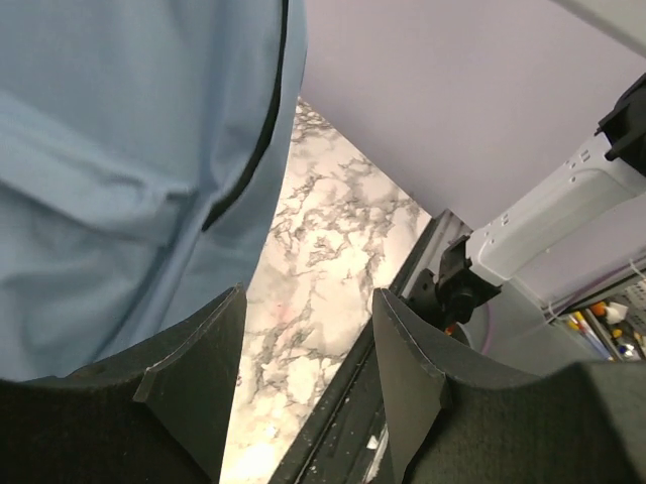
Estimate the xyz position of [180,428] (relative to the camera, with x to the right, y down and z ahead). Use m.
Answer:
(-0.031, 0.038, 0.082)

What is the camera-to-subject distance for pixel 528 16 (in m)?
0.601

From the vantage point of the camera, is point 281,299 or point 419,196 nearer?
point 281,299

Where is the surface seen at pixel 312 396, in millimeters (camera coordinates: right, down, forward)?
(-16, 171, 449)

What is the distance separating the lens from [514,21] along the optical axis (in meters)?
0.612

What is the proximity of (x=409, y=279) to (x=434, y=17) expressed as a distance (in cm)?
44.3

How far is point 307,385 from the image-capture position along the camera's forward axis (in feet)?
1.484

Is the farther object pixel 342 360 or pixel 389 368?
pixel 342 360

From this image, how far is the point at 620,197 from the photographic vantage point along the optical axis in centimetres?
37.5

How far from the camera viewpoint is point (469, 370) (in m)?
0.073

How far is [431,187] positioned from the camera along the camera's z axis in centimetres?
81.9

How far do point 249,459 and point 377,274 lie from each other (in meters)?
0.326

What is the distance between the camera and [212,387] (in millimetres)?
104

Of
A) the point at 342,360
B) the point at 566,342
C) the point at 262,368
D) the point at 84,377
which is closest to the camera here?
the point at 84,377

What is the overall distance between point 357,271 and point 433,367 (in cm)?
52.4

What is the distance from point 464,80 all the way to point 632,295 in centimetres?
68.2

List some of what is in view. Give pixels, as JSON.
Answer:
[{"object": "bag", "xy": [121, 171]}]

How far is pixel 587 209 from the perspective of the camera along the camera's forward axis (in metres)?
0.395
